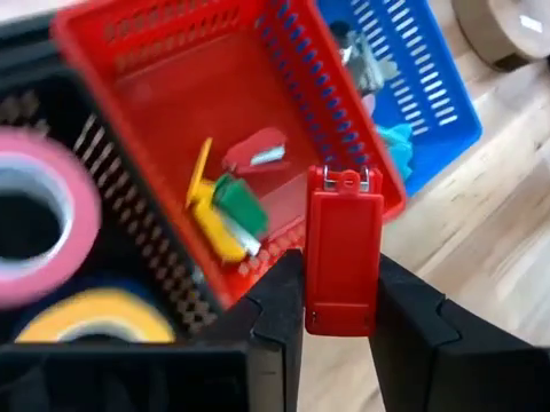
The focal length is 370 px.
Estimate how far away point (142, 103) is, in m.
0.205
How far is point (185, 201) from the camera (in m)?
0.211
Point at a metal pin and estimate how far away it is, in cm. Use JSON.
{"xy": [329, 182], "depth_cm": 8.8}
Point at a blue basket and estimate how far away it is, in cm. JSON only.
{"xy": [433, 92], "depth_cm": 27.7}
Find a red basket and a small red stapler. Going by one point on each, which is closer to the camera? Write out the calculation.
Red basket: pixel (147, 69), depth ≈ 20.7 cm
Small red stapler: pixel (343, 229), depth ≈ 8.6 cm
Comparison: 8.6 < 20.7
Closer to the camera: small red stapler
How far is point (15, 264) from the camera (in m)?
0.134
